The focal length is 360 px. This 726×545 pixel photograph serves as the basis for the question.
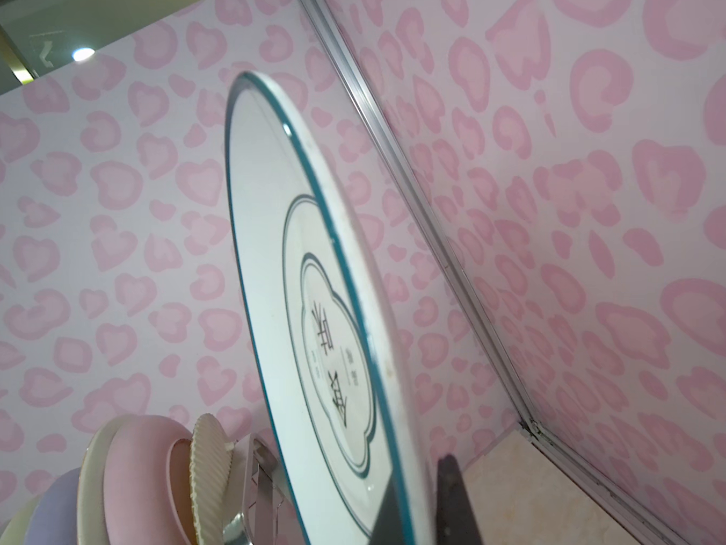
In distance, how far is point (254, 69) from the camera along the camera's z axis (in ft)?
2.117

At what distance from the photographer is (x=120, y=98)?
2.074 feet

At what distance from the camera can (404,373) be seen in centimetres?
6.0

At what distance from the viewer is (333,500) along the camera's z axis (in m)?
0.168

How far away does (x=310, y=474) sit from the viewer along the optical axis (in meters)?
0.187

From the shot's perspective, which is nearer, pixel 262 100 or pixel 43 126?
pixel 262 100

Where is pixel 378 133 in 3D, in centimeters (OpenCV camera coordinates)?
(3.3, -23.4, 65.4)

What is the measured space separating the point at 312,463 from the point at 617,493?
2.099 ft

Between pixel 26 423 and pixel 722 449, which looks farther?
pixel 26 423

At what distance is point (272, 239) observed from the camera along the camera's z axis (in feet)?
0.563

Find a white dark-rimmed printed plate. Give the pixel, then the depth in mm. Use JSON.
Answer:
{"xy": [298, 284], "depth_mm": 163}

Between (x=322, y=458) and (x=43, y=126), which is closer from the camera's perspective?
(x=322, y=458)

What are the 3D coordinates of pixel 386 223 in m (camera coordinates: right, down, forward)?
(0.051, -0.087, 0.696)

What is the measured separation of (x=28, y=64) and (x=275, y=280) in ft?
7.805

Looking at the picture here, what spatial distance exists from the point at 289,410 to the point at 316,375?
4.5 cm

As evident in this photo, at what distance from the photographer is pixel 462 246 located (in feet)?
2.096

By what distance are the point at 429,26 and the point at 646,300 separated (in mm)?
362

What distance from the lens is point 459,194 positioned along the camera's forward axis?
0.548m
